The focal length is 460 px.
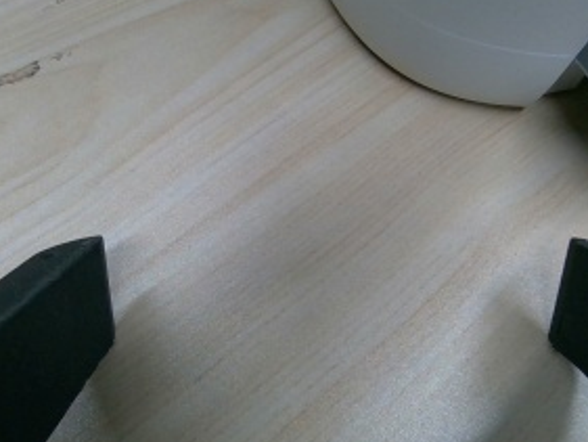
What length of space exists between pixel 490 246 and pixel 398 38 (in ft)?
0.187

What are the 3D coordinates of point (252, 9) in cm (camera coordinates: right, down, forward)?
(-1.3, -6.7, 14.3)

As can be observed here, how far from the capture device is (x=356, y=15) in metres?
0.125

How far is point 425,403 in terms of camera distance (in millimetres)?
92

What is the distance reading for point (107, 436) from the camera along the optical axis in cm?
8.9

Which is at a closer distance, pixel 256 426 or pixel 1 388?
pixel 1 388

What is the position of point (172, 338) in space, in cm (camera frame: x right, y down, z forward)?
(-2.6, 2.5, 9.7)

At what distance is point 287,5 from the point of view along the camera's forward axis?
0.143 m

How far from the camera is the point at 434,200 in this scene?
0.371ft

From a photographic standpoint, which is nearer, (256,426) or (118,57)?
(256,426)

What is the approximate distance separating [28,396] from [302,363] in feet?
0.167

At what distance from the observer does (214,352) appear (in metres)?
0.096

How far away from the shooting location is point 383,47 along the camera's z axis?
0.123 m

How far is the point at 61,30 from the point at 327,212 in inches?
3.98

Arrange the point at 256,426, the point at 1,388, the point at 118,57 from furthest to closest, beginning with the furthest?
the point at 118,57 > the point at 256,426 > the point at 1,388

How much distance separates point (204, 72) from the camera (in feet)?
0.429

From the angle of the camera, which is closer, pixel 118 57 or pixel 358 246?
pixel 358 246

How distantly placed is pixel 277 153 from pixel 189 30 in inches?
2.09

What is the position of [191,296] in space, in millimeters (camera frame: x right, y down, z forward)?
(-23, 17, 102)

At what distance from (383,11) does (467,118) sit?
36mm

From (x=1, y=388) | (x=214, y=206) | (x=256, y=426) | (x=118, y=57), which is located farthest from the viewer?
(x=118, y=57)

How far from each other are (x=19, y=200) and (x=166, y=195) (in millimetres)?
36

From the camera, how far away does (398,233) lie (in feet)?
0.357
